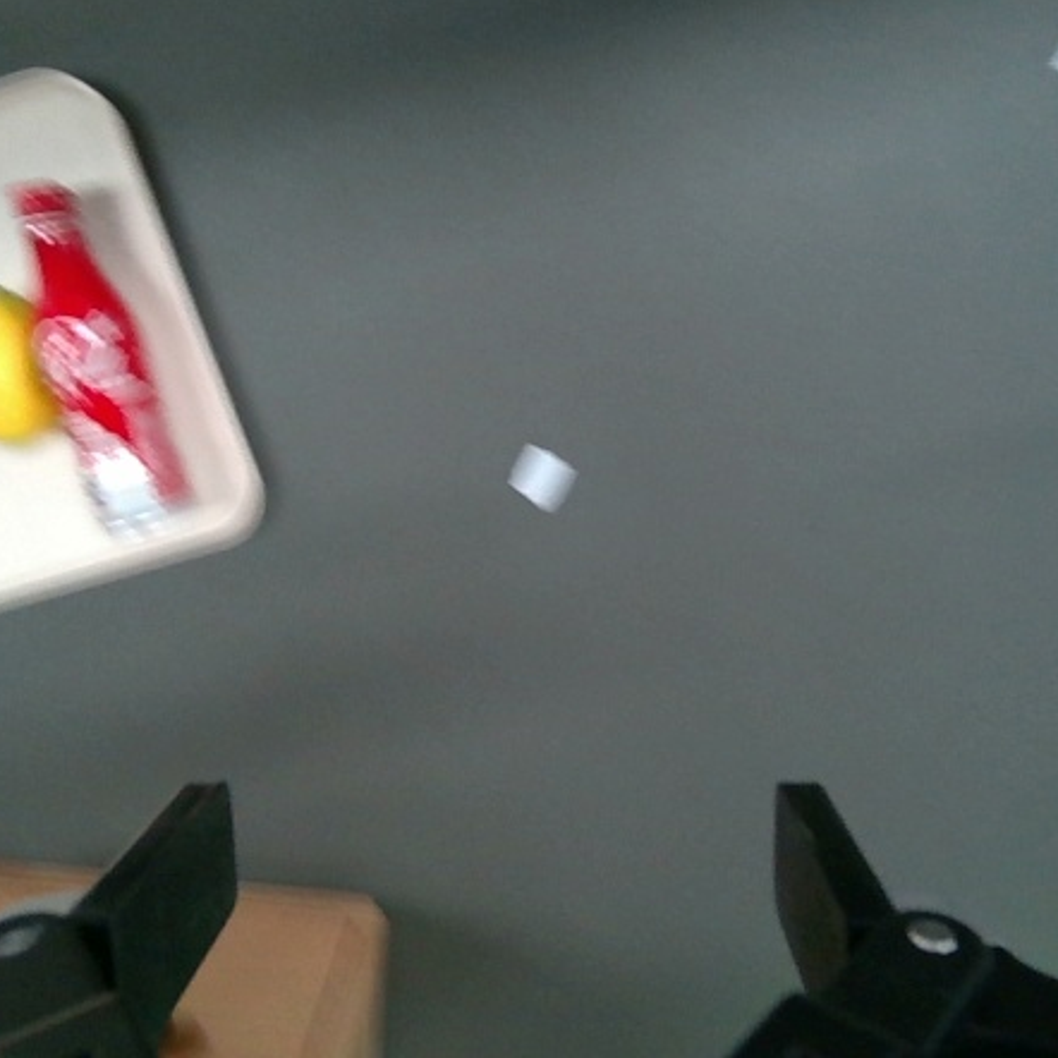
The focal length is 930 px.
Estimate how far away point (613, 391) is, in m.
0.50
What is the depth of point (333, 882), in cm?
57.4
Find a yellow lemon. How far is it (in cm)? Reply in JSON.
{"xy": [5, 400], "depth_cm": 46.2}
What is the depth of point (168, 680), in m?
0.54
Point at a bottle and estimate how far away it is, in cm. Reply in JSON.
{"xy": [87, 341], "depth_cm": 46.3}
